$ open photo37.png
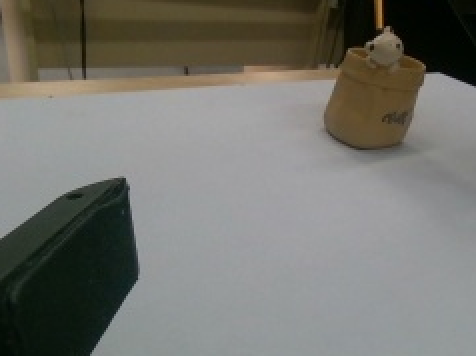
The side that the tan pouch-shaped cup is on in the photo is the right.
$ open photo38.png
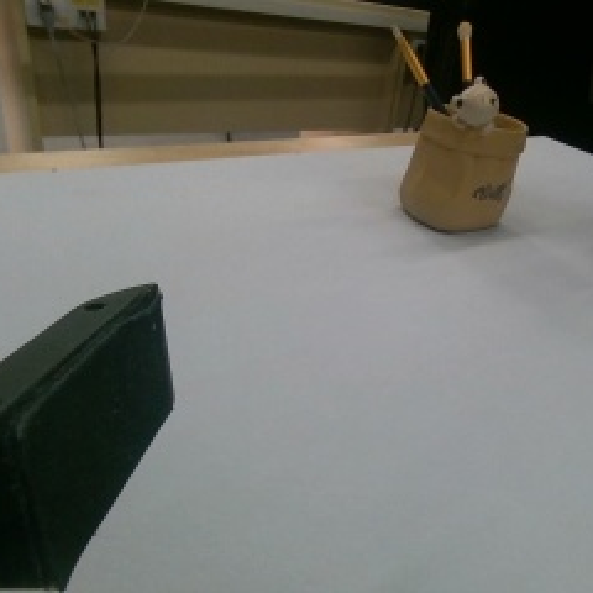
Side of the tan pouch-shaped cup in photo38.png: right.
